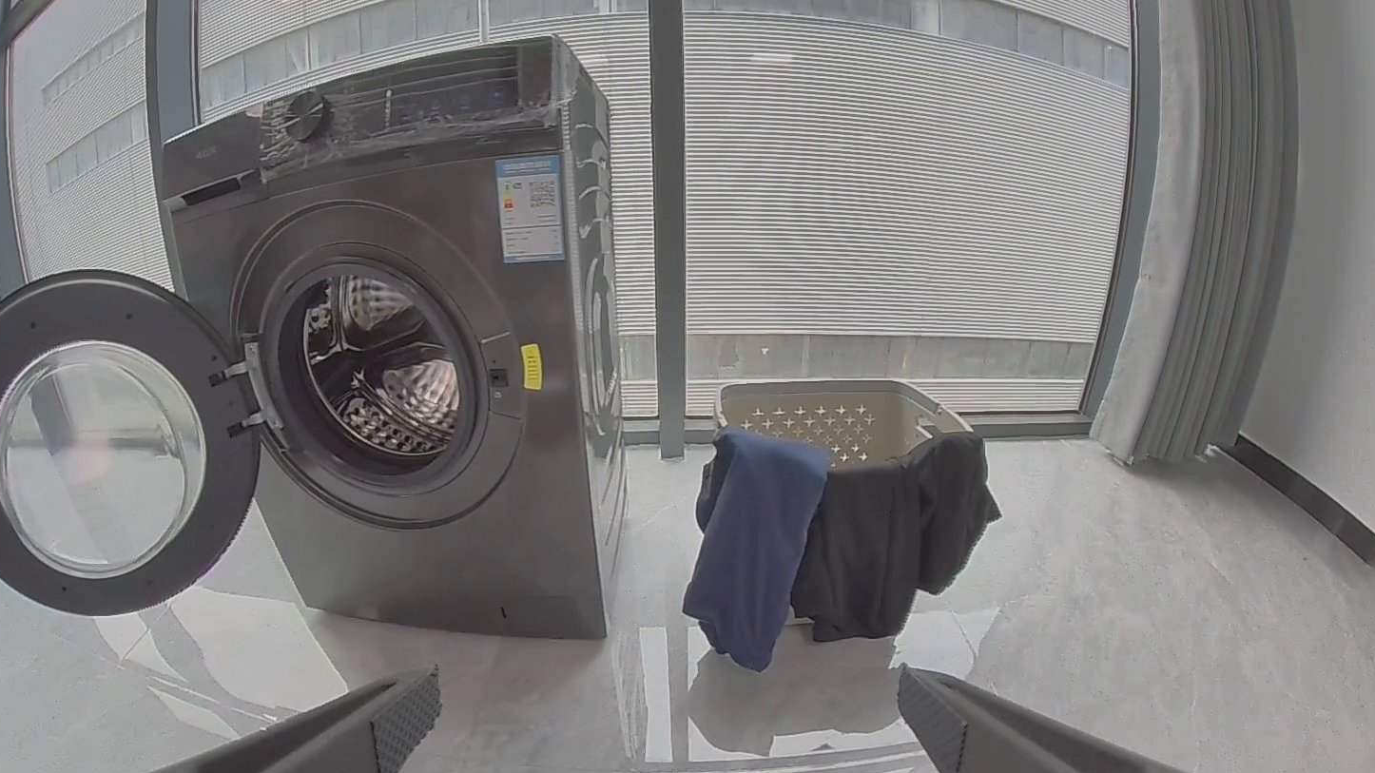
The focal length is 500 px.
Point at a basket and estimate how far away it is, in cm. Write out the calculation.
Location: (846, 416)
Opposite edges: (719, 423), (966, 423)
Apparent size = 966 − 719 = 247 px
Physical size ≈ 41.3 cm
Distance from the camera = focal length × physical size / apparent size = 500 × 41.3 / 247 = 83.6 cm
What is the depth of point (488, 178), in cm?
46.7
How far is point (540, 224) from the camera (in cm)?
49.0
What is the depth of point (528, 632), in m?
0.761
